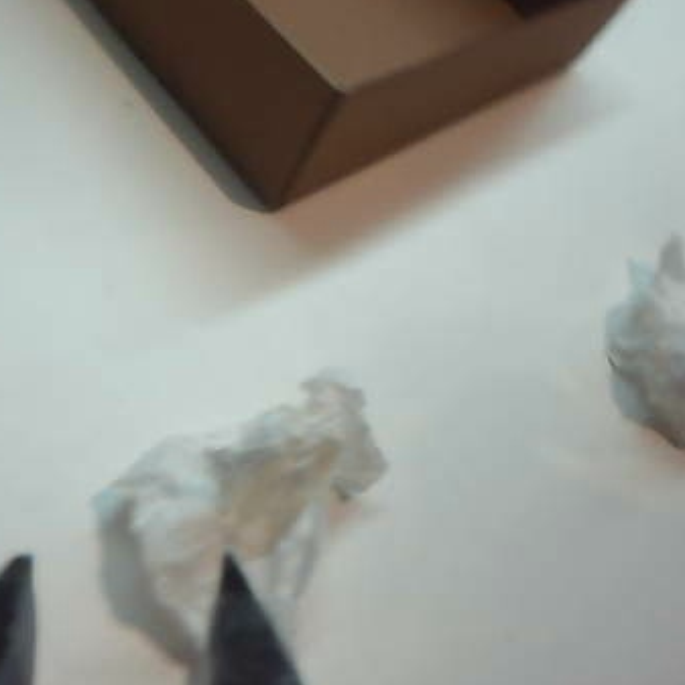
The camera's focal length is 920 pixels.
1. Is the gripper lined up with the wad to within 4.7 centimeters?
No
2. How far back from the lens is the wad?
23.7 centimeters
